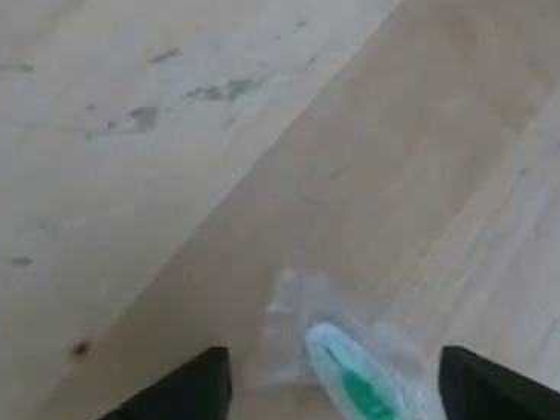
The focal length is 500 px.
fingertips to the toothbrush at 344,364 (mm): 3
